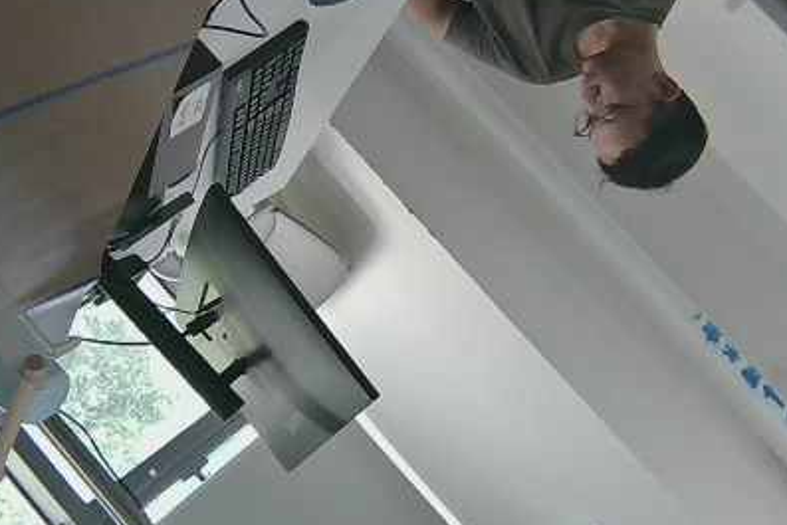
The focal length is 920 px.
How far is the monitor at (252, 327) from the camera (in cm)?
121.9
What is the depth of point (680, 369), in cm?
252.2
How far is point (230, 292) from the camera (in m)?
1.191
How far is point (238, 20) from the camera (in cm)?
111.2
